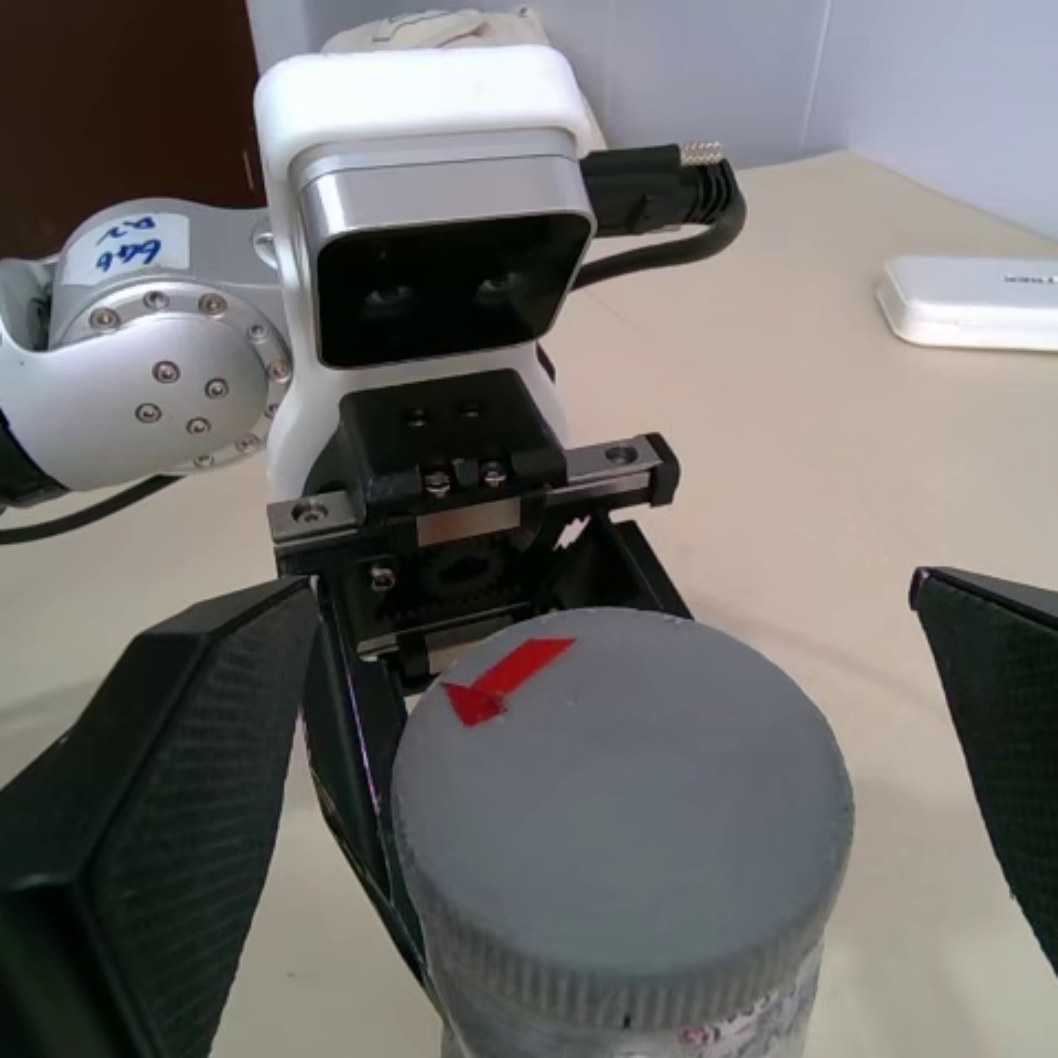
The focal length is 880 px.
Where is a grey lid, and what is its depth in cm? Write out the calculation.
Position in the image: (622, 807)
Edges: (393, 833), (851, 833)
Apparent span = 851 - 393 = 458 px
True span ≈ 4.5 cm
Distance = focal length * true span / apparent span = 880 * 4.5 / 458 = 8.6 cm
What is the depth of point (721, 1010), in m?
0.078
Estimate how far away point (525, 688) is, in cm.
9.7
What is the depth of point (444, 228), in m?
0.117
